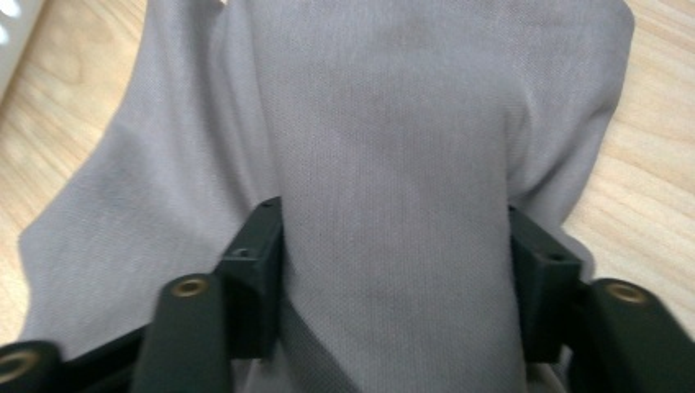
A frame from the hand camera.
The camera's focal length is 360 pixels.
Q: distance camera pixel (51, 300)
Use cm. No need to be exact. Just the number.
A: 9
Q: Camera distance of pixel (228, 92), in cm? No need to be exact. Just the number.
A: 12
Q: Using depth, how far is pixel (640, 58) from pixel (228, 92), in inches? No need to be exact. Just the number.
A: 6
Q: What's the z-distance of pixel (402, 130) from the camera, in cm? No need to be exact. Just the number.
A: 9
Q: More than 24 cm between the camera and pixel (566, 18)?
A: no
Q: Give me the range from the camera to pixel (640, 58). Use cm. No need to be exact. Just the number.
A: 13
